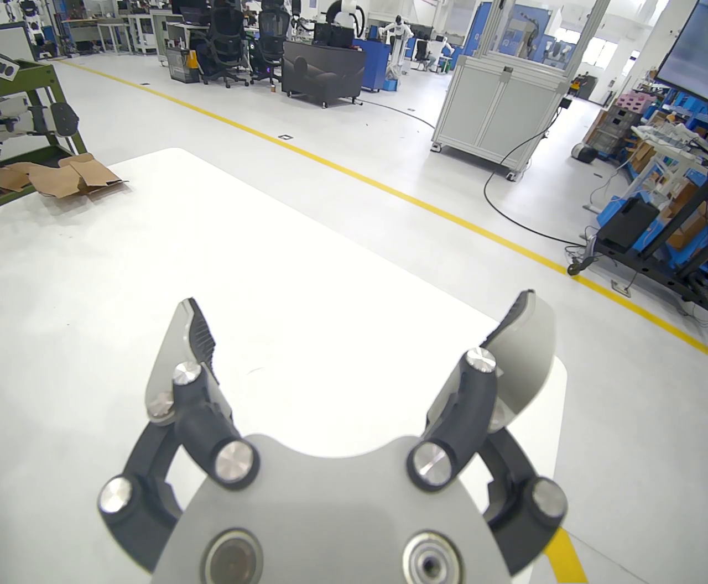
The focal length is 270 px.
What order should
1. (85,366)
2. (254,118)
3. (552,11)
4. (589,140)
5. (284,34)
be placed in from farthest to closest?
(589,140) → (284,34) → (254,118) → (552,11) → (85,366)

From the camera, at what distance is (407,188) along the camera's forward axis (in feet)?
6.813

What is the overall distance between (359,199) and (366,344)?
163.2 cm

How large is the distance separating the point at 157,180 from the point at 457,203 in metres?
1.998

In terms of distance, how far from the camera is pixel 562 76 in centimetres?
190.0

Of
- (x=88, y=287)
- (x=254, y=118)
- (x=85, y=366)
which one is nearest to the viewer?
(x=85, y=366)

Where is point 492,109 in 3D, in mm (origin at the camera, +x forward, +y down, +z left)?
(2248, -1542, -1348)

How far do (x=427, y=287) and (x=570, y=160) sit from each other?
15.118 feet

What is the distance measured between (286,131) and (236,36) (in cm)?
186.8

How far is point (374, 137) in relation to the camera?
2.785m

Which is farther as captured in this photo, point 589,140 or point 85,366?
point 589,140

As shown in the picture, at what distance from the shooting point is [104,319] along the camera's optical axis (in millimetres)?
343

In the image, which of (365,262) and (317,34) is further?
(317,34)

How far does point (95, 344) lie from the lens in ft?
1.044

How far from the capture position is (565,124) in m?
4.551

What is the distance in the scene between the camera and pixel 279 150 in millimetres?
2241

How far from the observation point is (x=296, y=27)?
316.6 centimetres

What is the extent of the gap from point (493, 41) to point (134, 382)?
325.5 cm

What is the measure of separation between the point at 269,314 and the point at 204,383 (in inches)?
12.30

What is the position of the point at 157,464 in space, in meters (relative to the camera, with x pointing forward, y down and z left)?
(0.069, 0.051, 0.051)

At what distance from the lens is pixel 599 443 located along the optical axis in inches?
35.07

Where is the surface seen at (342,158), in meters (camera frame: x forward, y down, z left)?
(2.303, -1.072, 0.005)
